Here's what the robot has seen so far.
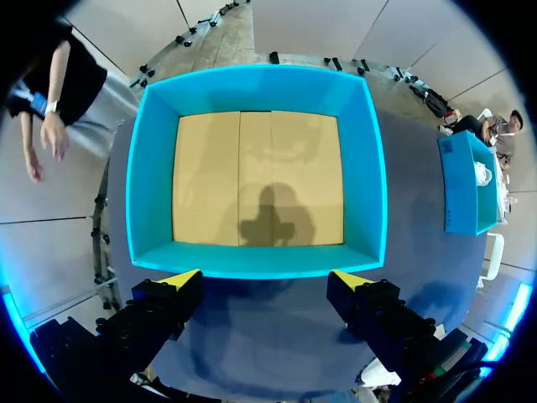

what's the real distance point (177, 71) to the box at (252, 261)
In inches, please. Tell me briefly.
They're about 66.9 in apart.

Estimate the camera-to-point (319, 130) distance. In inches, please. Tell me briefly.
It's about 13.3 in away.

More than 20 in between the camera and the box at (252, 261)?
no

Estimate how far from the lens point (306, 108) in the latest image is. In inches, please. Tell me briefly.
Maybe 12.6 in.

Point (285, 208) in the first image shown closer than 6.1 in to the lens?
no

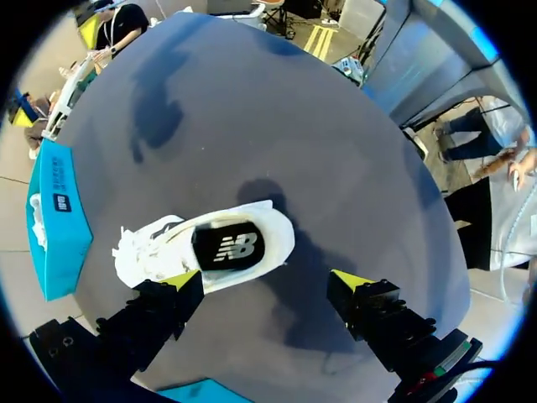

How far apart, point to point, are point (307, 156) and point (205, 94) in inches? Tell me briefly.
Roughly 8.8 in.

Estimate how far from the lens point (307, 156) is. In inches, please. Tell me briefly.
Its depth is about 10.2 in.

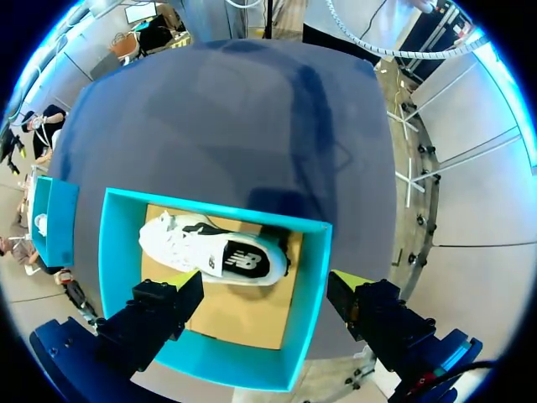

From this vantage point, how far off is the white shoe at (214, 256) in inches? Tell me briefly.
About 9.2 in.

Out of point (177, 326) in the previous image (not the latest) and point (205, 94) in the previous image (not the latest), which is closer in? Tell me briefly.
Point (177, 326) in the previous image (not the latest), it seems.

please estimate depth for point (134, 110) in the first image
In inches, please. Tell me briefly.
Depth: 41.3 in.

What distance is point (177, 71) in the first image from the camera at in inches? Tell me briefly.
It's 42.7 in away.

